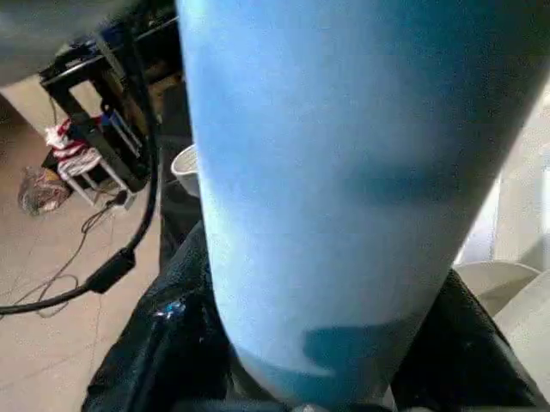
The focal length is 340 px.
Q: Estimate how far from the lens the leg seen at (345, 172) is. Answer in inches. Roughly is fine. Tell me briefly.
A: The z-distance from the camera to the leg seen at (345, 172) is 2 in.
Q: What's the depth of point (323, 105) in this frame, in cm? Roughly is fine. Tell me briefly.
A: Point (323, 105) lies at roughly 4 cm from the camera.
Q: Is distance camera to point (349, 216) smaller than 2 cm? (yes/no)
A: No.
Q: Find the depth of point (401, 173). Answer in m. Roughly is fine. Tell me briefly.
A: The distance between the lens and point (401, 173) is 0.04 m.
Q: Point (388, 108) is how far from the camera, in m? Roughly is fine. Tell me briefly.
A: The camera sees point (388, 108) at a depth of 0.04 m.
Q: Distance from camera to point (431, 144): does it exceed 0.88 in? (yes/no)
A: Yes.
